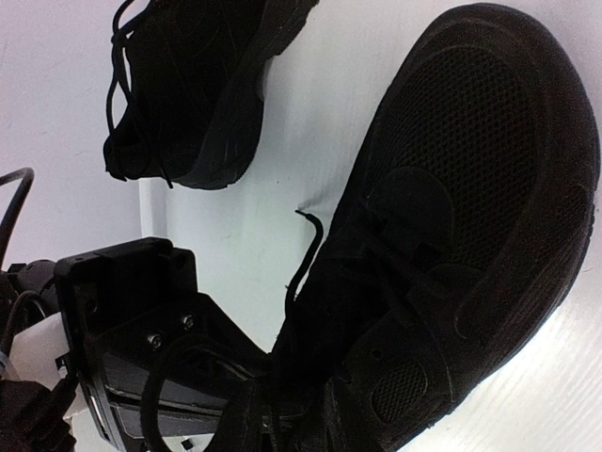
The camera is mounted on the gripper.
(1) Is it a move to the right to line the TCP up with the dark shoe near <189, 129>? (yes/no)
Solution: no
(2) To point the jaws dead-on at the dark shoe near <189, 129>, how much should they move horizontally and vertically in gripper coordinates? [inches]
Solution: Shift 3.0 inches to the left and 2.1 inches up.
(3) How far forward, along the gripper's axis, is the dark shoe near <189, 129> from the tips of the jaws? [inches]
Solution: 6.4 inches ahead.
